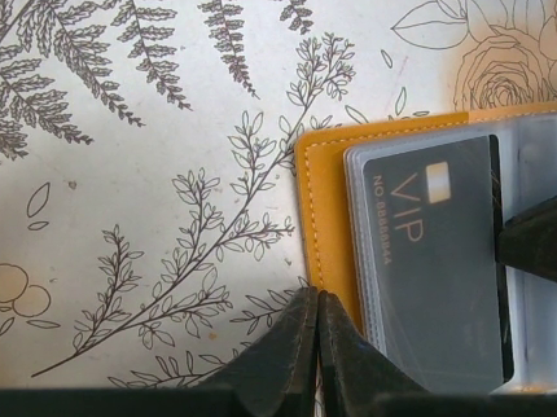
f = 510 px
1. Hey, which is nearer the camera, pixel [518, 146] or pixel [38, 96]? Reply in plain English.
Between pixel [518, 146] and pixel [38, 96], the lens is nearest to pixel [38, 96].
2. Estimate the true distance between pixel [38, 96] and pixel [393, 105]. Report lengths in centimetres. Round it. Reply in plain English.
Pixel [393, 105] lies at a distance from pixel [38, 96] of about 9 cm.
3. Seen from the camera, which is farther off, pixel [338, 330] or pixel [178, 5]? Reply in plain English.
In this photo, of pixel [338, 330] and pixel [178, 5], the more distant one is pixel [178, 5].
